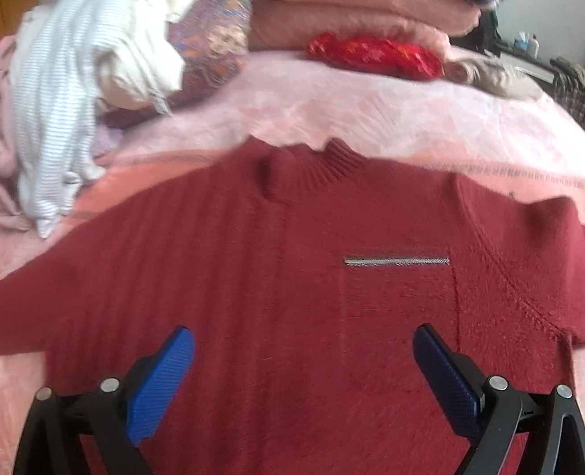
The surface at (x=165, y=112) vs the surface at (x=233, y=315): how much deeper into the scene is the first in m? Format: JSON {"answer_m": 0.145}
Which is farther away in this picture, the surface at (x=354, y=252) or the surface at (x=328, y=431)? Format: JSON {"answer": "surface at (x=354, y=252)"}
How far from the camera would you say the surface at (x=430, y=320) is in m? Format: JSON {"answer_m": 0.170}
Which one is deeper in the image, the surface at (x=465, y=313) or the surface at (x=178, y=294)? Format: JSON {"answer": "surface at (x=178, y=294)"}
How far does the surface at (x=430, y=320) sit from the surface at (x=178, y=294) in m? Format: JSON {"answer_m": 0.193}
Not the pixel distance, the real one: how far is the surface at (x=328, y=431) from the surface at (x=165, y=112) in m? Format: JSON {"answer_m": 0.413}
